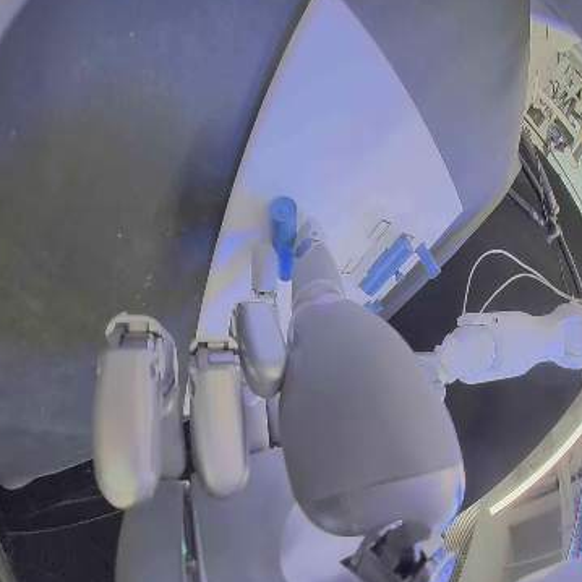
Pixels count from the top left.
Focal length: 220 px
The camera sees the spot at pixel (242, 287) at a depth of 16cm.
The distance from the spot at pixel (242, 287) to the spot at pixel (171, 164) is 9cm.
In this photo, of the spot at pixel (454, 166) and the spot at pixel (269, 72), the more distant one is the spot at pixel (454, 166).
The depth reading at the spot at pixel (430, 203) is 22cm.
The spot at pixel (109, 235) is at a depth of 8cm.
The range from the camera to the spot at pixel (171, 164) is 8cm.
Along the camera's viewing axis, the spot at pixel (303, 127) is 9cm out.
